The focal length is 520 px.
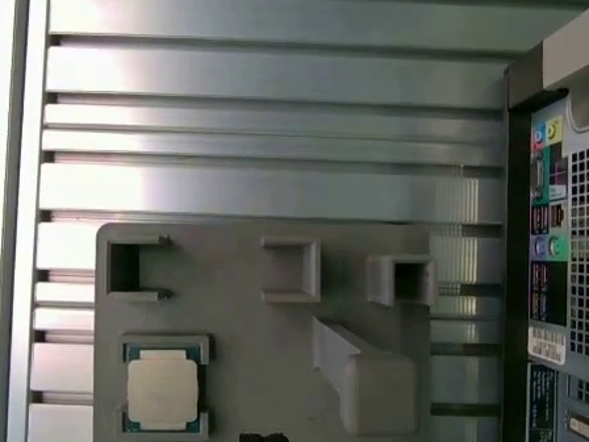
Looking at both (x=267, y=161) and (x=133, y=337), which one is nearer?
(x=133, y=337)

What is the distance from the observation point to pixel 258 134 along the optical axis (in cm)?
35.0

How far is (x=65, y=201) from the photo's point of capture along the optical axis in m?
0.33

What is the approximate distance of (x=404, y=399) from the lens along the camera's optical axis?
0.20m

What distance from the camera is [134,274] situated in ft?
1.07

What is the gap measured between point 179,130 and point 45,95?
9.4 cm

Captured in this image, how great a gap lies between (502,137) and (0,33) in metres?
0.34

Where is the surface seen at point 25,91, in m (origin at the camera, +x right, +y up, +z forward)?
(-0.181, 0.087, 0.335)

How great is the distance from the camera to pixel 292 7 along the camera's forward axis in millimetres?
357

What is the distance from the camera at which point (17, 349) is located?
323mm

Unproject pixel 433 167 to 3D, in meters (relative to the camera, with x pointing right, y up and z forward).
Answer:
(0.092, 0.036, 0.360)

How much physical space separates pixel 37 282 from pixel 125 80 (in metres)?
0.15

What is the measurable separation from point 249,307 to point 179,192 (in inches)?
3.48

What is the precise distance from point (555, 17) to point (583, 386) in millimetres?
243

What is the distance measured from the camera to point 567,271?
0.31m

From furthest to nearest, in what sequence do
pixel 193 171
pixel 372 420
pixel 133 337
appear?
pixel 193 171 → pixel 133 337 → pixel 372 420

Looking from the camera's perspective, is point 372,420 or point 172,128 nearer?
point 372,420

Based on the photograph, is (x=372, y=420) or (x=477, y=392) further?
(x=477, y=392)

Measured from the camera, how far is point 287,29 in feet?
1.17

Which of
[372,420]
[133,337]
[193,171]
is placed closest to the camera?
[372,420]

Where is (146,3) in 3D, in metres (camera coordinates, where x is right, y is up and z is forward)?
(-0.101, 0.148, 0.347)

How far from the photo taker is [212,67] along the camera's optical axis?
34.9 cm

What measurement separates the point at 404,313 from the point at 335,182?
9.7 cm
